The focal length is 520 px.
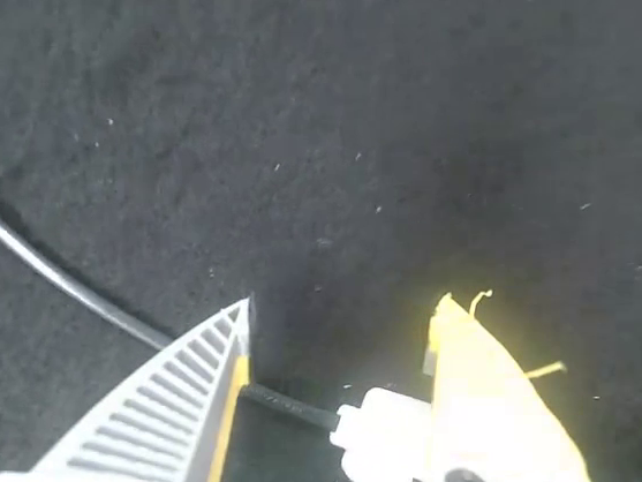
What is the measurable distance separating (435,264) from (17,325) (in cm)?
12.6

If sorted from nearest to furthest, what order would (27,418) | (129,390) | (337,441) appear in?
(129,390), (27,418), (337,441)

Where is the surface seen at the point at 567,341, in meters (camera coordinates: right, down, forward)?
(0.089, 0.036, 0.192)

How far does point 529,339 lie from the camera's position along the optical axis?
18.7 cm

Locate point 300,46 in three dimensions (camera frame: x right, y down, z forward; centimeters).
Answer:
(-0.7, -6.1, 16.6)

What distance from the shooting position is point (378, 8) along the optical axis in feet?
0.570

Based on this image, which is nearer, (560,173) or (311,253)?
(311,253)

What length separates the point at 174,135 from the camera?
0.155 meters

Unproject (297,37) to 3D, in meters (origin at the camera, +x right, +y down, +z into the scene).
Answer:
(-0.007, -0.064, 0.166)

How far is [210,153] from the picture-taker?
15.7 cm

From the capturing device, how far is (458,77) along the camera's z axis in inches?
7.17

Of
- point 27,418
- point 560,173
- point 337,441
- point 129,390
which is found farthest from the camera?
point 560,173

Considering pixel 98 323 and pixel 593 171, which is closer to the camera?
pixel 98 323

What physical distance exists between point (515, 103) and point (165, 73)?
0.402ft

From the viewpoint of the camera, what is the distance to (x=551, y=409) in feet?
0.616

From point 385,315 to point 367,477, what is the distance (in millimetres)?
51

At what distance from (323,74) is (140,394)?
4.53 inches

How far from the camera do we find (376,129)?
0.562 ft

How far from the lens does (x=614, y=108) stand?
0.207 meters

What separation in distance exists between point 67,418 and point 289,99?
113mm

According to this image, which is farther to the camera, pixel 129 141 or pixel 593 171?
pixel 593 171

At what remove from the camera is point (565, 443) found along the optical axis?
82 mm
